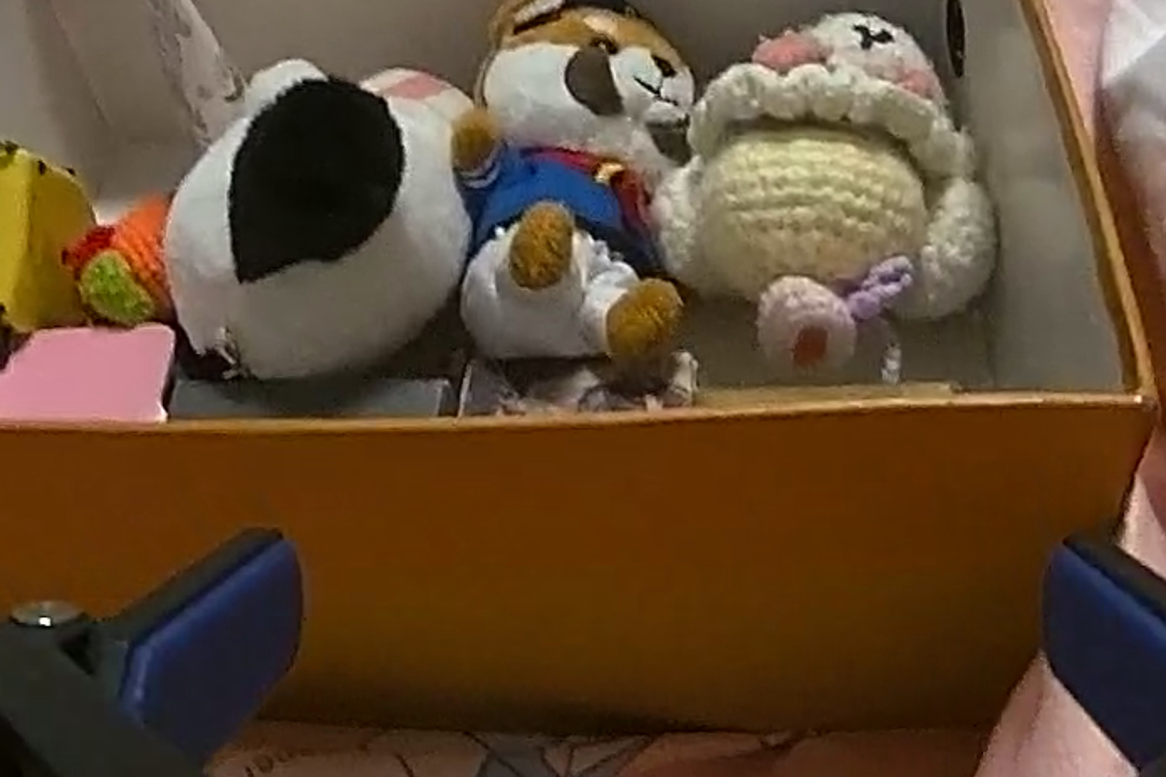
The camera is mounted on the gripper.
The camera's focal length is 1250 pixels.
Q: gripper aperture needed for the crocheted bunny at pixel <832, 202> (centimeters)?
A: 7.4cm
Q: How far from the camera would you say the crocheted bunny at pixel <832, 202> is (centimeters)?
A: 26.5cm
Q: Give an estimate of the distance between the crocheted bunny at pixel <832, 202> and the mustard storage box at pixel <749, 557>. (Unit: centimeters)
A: 9.4cm
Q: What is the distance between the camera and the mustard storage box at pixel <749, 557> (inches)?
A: 7.7in
